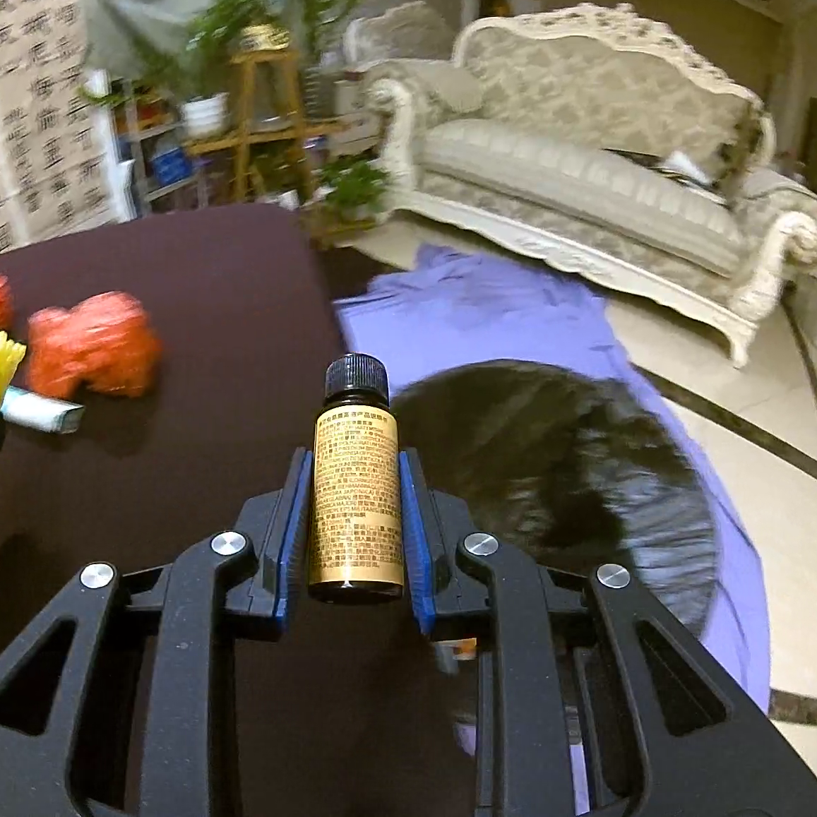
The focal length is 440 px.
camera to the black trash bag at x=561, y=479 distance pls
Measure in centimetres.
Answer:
33.5
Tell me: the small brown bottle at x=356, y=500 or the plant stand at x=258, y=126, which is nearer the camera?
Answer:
small brown bottle
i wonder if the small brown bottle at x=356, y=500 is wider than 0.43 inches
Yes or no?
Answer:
Yes.
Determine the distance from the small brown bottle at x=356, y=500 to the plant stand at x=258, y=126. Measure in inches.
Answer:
56.6
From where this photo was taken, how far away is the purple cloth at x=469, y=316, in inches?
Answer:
50.8
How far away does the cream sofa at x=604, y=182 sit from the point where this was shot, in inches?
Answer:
46.1
